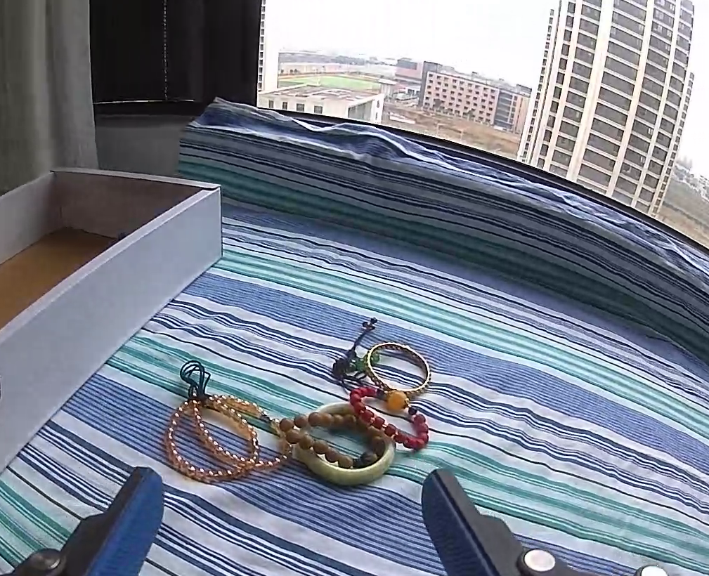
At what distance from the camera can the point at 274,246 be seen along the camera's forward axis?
1.896ft

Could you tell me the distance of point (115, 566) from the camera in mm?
66

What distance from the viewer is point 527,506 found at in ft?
0.97

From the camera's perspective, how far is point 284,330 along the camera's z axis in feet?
1.42

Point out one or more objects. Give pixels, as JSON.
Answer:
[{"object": "pale green bangle", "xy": [351, 475]}, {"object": "red bead bracelet", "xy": [389, 418]}, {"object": "amber bead strand", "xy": [213, 439]}, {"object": "gold bangle", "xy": [400, 365]}]

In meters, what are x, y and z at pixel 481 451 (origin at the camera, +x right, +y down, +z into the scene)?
(0.111, 0.133, 0.335)

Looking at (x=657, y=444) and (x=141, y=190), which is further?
(x=141, y=190)

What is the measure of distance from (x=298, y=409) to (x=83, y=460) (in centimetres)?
18.4

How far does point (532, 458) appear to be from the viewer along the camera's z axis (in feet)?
1.11

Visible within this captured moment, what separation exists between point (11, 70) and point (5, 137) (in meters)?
0.15

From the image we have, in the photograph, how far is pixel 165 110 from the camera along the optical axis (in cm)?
80.2

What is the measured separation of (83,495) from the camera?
0.783 feet

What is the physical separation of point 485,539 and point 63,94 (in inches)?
35.56

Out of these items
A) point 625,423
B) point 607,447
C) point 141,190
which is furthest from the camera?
point 141,190

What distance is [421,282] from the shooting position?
1.825 ft

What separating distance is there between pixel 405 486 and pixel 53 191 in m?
0.63

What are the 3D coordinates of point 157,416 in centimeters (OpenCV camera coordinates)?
(-16.0, 10.3, 31.5)

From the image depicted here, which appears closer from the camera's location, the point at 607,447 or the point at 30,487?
the point at 30,487
